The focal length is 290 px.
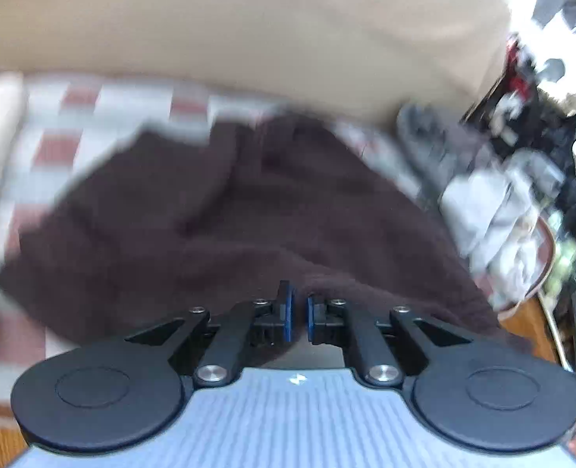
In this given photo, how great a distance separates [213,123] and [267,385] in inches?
18.23

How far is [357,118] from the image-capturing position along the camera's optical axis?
68.7cm

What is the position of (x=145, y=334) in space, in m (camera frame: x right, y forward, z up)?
(-0.047, 0.084, -0.033)

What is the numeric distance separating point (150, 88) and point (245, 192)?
307mm

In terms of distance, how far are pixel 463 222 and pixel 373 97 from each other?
14.34 inches

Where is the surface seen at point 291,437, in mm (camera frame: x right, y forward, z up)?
(0, 47, -40)

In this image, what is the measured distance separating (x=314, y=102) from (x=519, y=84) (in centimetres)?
70.7

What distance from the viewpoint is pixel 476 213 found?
0.54 meters

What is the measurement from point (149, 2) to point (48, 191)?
13.49 inches

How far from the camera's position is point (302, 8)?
41.6 cm

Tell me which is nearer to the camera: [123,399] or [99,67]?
[123,399]

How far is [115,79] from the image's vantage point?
1.406 ft

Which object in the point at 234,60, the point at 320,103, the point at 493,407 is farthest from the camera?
the point at 320,103

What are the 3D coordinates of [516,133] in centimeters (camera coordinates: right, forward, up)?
(75.5, 70.1, 33.0)

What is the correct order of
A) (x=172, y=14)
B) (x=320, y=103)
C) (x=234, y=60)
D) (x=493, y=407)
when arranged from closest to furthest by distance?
(x=493, y=407) < (x=172, y=14) < (x=234, y=60) < (x=320, y=103)

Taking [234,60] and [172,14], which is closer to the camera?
[172,14]

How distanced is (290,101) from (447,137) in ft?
1.41

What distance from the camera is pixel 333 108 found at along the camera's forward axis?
0.64 m

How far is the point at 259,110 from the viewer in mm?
538

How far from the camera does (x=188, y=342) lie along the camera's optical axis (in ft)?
0.27

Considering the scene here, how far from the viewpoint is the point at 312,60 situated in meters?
0.52

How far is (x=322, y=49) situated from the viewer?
1.653 ft

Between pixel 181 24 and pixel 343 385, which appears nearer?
pixel 343 385
